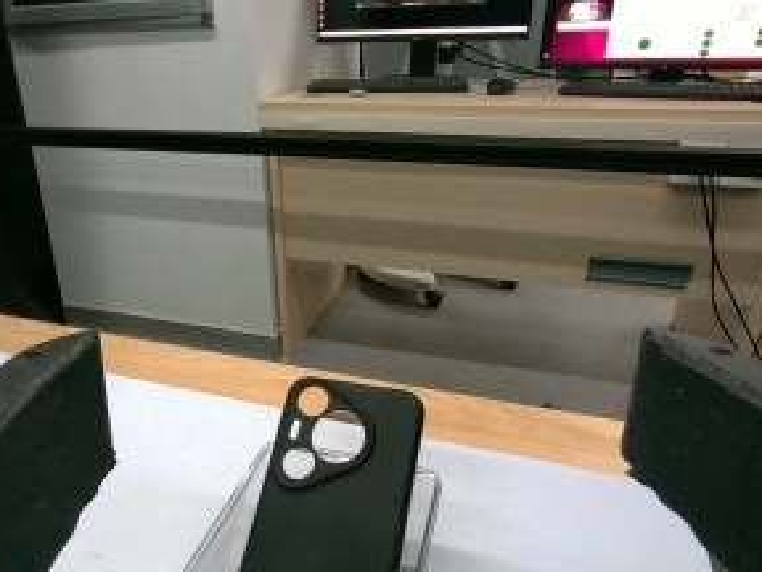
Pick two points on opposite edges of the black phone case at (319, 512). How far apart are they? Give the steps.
Real size ≈ 7.4 cm
Edges: (260, 502), (403, 528)
Size in the image = √((403 − 260)² + (528 − 502)²) = 145 px
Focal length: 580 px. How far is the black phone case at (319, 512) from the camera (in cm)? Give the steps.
Distance from the camera = focal length × real size ÷ size in the image = 580 × 7.4 ÷ 145 = 29.6 cm
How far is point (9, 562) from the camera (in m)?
0.068
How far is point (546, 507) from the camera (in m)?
0.369
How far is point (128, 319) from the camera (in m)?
1.892
